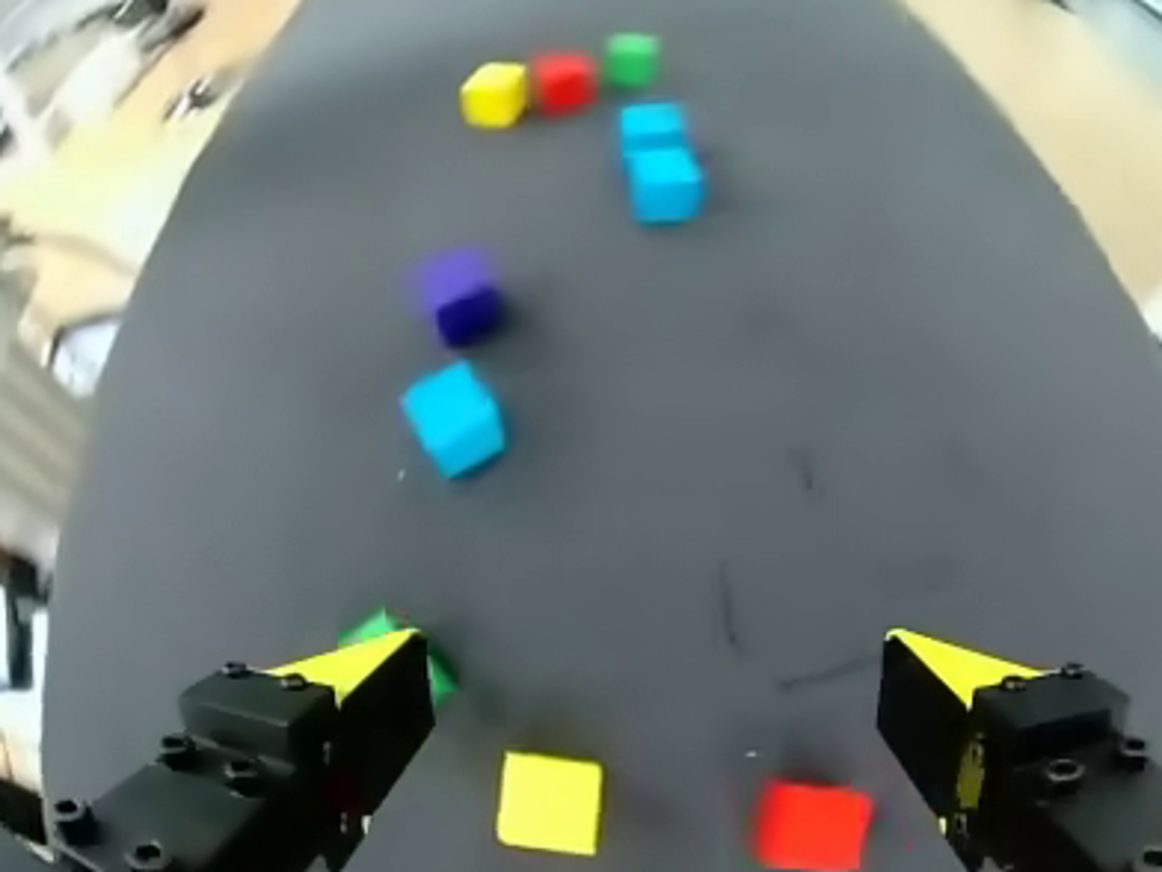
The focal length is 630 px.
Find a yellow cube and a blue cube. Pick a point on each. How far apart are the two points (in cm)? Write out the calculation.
Yellow cube: at (549, 796), depth ≈ 17.0 cm
Blue cube: at (452, 410), depth ≈ 23.3 cm
Offset across the image ≈ 13.2 cm
Depth offset = 23.3 - 17.0 = 6.3 cm
Straight-line distance = sqrt(offset across the image^2 + depth offset^2) = sqrt(13.2^2 + 6.3^2) = 14.6 cm
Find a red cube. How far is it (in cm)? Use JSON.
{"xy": [813, 828], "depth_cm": 17.1}
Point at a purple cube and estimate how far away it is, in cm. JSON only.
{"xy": [457, 286], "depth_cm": 26.4}
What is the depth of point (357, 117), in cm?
37.1
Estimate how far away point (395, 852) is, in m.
0.175
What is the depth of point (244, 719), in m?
0.058
